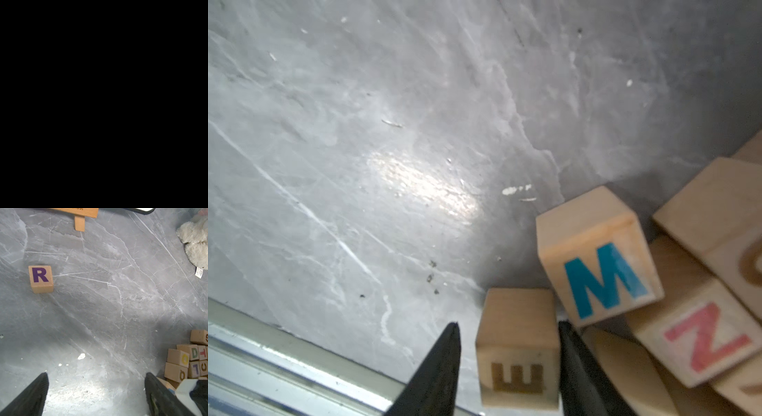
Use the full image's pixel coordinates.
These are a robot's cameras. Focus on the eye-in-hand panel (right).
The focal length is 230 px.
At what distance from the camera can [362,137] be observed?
95mm

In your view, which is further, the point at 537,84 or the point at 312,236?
the point at 312,236

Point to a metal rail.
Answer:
[230,341]

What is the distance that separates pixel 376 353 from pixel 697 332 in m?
0.144

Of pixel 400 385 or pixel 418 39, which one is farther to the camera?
pixel 400 385

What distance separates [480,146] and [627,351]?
10.2 centimetres

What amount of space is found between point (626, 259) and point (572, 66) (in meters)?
0.061

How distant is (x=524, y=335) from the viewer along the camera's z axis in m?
0.085

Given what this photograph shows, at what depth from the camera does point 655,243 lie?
0.086 meters

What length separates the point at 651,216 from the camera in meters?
0.087

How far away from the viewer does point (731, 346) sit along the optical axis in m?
0.067

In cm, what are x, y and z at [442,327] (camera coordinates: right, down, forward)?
(-2.1, 5.6, 11.9)

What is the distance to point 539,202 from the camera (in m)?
0.092

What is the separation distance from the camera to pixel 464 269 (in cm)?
10.7

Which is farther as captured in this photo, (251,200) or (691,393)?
(251,200)

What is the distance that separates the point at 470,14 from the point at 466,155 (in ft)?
0.141

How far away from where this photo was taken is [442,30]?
79 millimetres

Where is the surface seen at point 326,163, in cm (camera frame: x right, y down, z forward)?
(-6.6, -1.7, 10.1)
